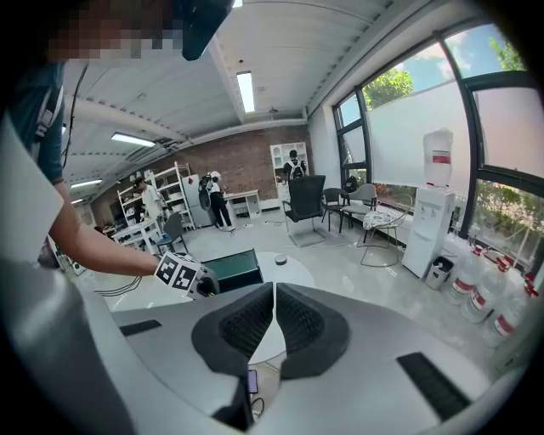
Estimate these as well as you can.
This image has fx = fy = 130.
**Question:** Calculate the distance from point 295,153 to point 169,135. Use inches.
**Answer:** They're about 154.1 inches apart.

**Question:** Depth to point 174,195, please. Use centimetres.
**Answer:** It's 364.3 centimetres away.

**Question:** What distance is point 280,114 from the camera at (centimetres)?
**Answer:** Depth: 373.1 centimetres.

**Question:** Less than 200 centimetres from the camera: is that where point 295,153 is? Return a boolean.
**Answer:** false

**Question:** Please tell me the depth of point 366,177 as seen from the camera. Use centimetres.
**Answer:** Close to 234.8 centimetres.

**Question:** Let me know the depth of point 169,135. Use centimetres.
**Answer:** Roughly 290.8 centimetres.

